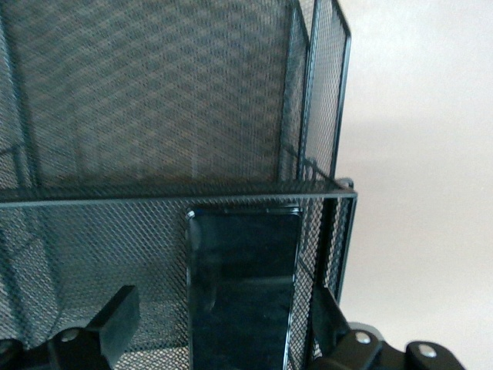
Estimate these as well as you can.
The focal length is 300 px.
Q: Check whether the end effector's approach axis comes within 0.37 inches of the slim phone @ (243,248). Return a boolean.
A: False
